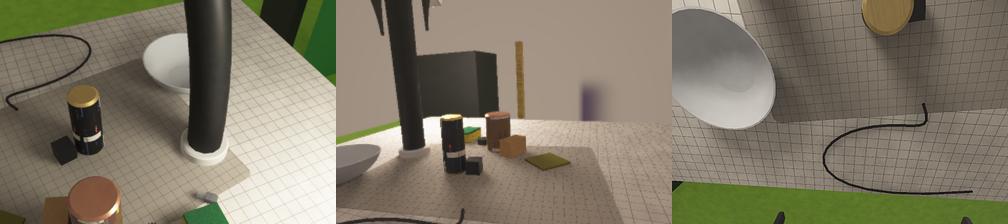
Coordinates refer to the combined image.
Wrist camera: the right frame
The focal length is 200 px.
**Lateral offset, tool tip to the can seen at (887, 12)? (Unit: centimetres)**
right: 2.0 cm

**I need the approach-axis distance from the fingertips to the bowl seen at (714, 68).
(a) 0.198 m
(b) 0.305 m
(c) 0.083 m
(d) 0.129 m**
(b) 0.305 m

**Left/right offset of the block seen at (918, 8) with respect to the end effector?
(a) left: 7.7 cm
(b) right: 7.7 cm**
(b) right: 7.7 cm

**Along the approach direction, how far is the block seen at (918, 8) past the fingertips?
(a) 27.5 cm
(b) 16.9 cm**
(a) 27.5 cm

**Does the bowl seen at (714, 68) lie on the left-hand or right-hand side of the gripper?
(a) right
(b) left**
(b) left

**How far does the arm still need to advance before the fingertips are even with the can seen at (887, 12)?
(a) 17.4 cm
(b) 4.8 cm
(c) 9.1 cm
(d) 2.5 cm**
(a) 17.4 cm

